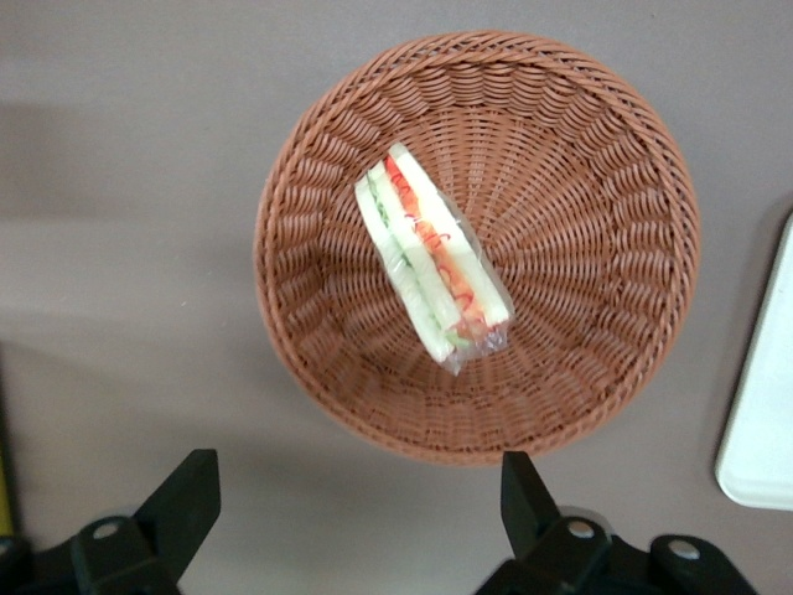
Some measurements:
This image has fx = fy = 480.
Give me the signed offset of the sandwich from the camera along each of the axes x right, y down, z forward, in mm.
(18, -26, 271)

